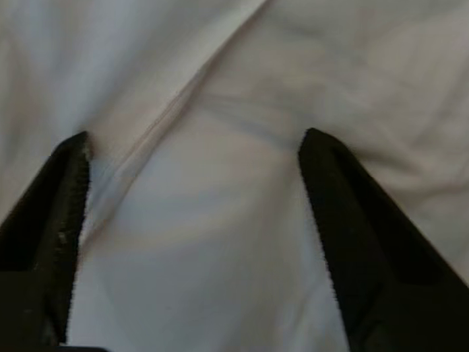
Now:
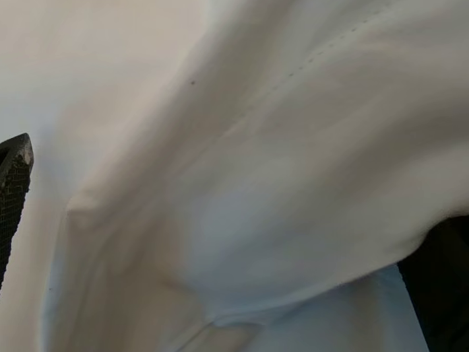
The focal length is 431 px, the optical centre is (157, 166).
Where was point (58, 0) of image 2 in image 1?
out of view
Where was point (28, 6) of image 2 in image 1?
out of view
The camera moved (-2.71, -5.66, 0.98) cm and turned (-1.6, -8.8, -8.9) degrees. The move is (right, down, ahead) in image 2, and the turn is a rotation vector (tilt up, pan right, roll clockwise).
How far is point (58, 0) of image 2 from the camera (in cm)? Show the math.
In image 1: out of view, so can't triangulate
Depth ≈ 13.1 cm
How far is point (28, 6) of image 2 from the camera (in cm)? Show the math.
In image 1: out of view, so can't triangulate
Depth ≈ 13.3 cm
